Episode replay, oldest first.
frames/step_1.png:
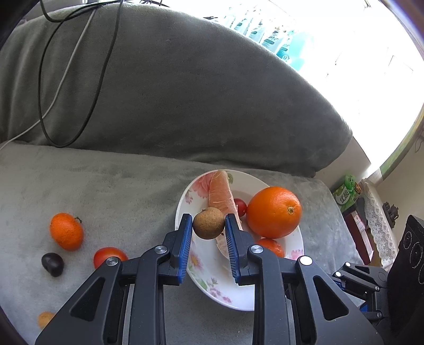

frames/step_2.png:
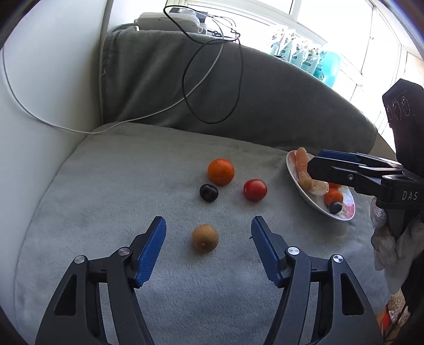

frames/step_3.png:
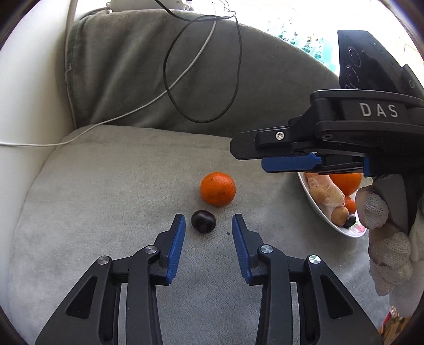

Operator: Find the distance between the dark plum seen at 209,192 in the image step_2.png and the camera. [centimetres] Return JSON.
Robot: {"value_cm": 19.5}
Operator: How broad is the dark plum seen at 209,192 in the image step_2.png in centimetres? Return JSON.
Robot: {"value_cm": 2.4}
